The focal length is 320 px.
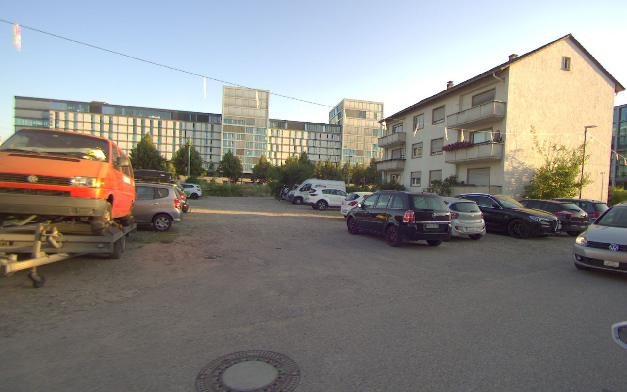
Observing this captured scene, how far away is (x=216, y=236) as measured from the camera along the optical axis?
973 centimetres

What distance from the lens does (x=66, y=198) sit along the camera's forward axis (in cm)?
500

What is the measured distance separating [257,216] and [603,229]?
12050 mm

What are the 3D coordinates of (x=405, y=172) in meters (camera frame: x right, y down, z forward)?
(9.50, -2.60, 34.08)

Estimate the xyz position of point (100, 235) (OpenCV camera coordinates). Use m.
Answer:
(-3.61, 0.59, 5.39)

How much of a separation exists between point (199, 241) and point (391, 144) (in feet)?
106

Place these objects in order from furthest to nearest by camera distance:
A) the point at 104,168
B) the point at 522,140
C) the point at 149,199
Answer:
the point at 522,140
the point at 149,199
the point at 104,168

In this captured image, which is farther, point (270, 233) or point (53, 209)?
point (270, 233)

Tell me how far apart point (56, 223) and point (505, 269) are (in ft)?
31.5

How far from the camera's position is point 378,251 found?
829cm

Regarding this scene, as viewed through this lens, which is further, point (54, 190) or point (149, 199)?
point (149, 199)

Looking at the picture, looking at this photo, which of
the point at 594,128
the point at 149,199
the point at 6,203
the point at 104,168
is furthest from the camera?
the point at 594,128

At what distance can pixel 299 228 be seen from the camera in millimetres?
11997

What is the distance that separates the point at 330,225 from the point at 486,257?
20.5 ft

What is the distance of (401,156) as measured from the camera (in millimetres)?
34375

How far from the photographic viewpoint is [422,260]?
297 inches

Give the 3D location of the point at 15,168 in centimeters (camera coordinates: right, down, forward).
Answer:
(-449, -43, 481)

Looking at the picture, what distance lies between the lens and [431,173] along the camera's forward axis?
98.0ft

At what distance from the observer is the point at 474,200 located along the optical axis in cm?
1177

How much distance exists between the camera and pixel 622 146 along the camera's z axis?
3111 inches

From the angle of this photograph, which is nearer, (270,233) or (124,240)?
(124,240)

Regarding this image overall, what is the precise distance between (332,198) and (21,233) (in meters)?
19.5

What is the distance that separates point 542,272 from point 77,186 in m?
8.87
